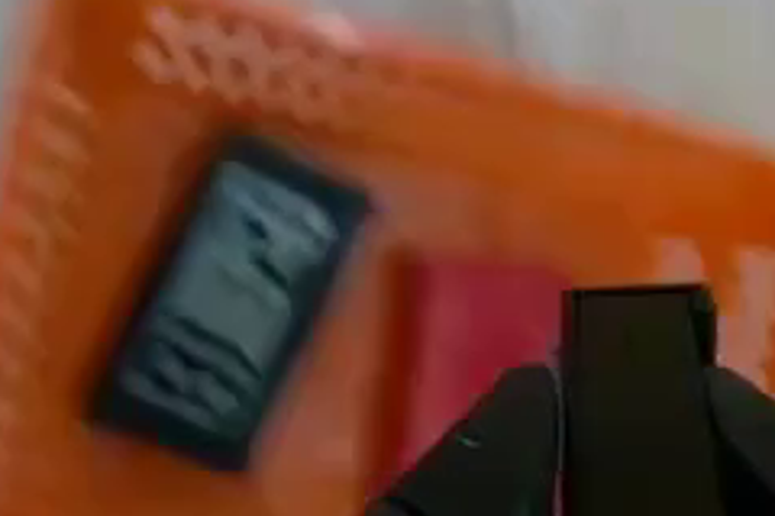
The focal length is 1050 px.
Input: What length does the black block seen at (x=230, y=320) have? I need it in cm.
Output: 5.9 centimetres
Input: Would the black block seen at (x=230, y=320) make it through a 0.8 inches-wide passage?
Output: no
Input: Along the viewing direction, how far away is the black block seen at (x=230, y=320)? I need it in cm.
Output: 20.2 centimetres
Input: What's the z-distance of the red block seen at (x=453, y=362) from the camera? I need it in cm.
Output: 21.6 centimetres
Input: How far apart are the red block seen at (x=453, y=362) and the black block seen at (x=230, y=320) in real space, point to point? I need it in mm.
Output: 46 millimetres
